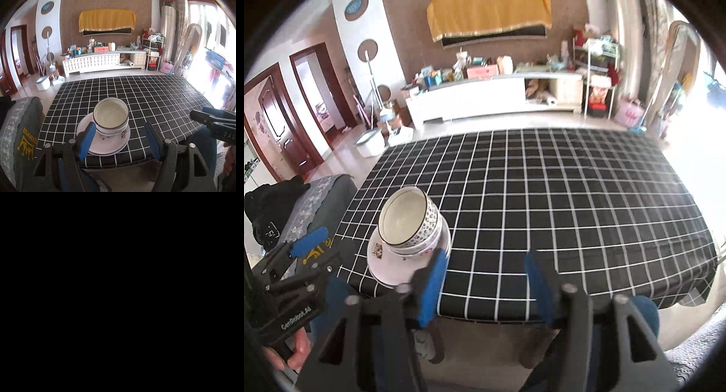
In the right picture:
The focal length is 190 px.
> Checking: how far is the bowls at pixel (x=408, y=221) from my camera right now (m)?
~0.26 meters
> Check whether the distance from the camera to the surface at (x=511, y=242) exceeds 0.54 meters.
no
> Nearer to camera: the surface at (x=495, y=109), or the surface at (x=442, y=325)?
the surface at (x=442, y=325)
> Find the real distance, not the image one, between the surface at (x=511, y=242) and the bowls at pixel (x=408, y=221). In m, please.
~0.18 meters
> Next, the distance between the surface at (x=495, y=109) and the surface at (x=442, y=325). In m, please.
~1.66 meters
> How much distance separates the camera from the surface at (x=364, y=154) (m)?
~1.48 meters
